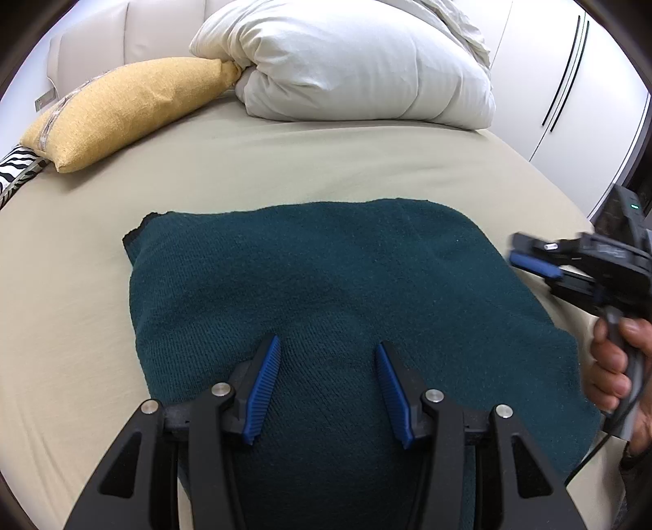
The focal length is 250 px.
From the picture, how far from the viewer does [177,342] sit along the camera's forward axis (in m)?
0.094

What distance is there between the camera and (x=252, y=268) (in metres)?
0.117

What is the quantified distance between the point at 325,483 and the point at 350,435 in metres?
0.024

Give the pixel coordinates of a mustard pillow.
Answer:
(122, 106)

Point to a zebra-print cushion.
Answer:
(14, 169)

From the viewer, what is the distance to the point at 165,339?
0.093 meters

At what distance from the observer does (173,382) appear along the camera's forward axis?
0.085 m

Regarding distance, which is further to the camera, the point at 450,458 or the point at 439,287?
the point at 439,287

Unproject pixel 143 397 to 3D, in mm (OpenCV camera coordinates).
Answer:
(-88, 57, 85)

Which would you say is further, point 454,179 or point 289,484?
point 454,179

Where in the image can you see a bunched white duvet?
(359, 65)

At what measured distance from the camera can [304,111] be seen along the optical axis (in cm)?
26.3

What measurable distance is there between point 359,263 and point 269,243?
0.163 feet

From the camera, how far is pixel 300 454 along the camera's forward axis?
8.1 centimetres

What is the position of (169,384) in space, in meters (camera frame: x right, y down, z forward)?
(-0.067, 0.045, 0.084)

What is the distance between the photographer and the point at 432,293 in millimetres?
134

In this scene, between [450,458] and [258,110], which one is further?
[258,110]

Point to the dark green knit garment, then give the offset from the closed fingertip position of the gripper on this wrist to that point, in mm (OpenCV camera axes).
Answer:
(326,302), offset (1, -24, -12)

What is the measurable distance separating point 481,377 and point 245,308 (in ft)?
0.429

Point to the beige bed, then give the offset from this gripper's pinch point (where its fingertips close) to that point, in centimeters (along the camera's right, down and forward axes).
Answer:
[285, 163], offset (-3.7, -14.3, 8.3)

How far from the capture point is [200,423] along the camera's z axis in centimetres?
5.7

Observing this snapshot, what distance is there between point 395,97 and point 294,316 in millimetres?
339
